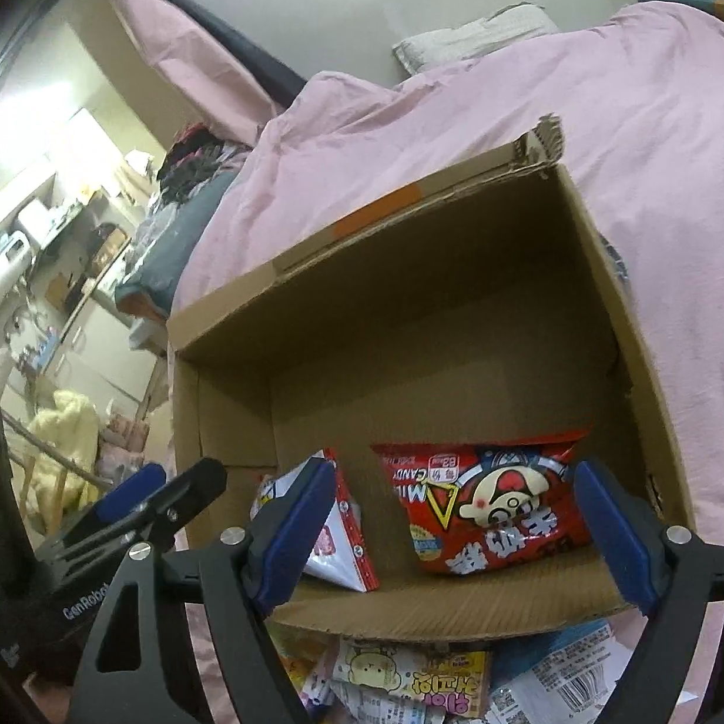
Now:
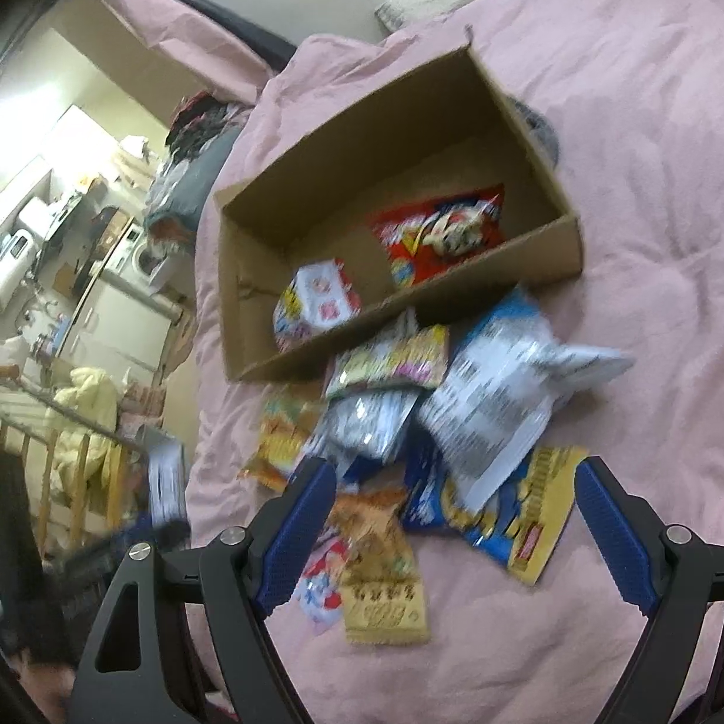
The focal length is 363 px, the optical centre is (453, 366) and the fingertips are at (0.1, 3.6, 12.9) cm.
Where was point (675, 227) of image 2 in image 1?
out of view
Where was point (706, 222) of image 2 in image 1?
out of view
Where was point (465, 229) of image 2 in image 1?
[523, 501]
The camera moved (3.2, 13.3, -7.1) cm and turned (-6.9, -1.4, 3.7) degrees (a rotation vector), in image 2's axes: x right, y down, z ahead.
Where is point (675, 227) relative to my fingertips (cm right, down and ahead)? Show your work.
In image 1: out of view, so can't triangulate
Estimated depth: about 21.8 cm
Right of the camera: about 16.4 cm
Down from the camera: about -10.3 cm
From the fingertips = (right, down, depth) - fingertips = (16.4, -10.3, 21.8) - (0.1, 3.6, 12.9) = (16.3, -13.9, 8.9) cm
Would the fingertips close on that exact spot? no
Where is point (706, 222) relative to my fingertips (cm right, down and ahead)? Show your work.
In image 1: out of view, so can't triangulate
Estimated depth: about 20.1 cm
Right of the camera: about 18.4 cm
Down from the camera: about -10.5 cm
From the fingertips = (right, down, depth) - fingertips = (18.4, -10.5, 20.1) - (0.1, 3.6, 12.9) = (18.3, -14.1, 7.2) cm
Would the fingertips close on that exact spot? no
